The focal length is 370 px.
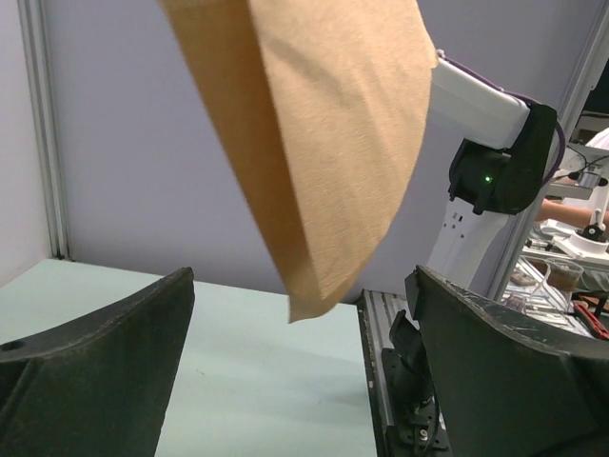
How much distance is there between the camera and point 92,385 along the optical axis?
78 millimetres

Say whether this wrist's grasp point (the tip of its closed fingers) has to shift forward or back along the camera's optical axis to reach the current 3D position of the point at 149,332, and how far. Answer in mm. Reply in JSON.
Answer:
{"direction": "back", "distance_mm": 44}

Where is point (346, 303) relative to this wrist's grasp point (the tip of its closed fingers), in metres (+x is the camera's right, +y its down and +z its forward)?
(0.097, 0.158, 0.761)

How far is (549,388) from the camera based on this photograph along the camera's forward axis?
0.216 ft

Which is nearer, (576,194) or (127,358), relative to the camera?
(127,358)

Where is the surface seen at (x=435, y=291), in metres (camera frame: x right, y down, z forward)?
(0.043, 0.020, 0.124)

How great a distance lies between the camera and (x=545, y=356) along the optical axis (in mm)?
67

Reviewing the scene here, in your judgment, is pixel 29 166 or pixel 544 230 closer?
pixel 29 166

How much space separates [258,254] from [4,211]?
1.663 ft

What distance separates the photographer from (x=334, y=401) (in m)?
0.585

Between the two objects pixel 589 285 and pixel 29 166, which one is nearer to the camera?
pixel 29 166

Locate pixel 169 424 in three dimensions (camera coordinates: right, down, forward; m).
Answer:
(-0.188, 0.263, 0.502)

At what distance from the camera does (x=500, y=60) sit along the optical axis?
0.706 metres

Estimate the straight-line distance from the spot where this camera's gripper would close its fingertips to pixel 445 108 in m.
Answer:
0.313

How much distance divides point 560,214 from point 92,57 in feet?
4.906

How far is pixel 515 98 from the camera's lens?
0.406m

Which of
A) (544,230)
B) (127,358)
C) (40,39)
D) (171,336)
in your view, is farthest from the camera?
(544,230)

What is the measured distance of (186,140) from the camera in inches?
30.85

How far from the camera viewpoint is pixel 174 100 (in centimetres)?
75.4

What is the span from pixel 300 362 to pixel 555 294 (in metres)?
0.811

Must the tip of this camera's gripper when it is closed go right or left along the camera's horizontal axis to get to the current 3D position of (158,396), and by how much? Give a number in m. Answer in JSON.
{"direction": "left", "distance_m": 0.044}

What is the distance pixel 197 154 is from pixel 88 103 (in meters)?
0.243

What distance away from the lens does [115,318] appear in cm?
9.3

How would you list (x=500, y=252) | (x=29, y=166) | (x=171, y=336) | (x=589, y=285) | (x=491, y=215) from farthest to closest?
(x=589, y=285)
(x=500, y=252)
(x=29, y=166)
(x=491, y=215)
(x=171, y=336)

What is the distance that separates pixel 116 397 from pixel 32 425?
0.025 metres

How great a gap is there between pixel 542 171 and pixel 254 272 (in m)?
0.636

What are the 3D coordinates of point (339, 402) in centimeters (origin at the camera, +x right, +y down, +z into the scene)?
(5.0, 27.0, 58.4)
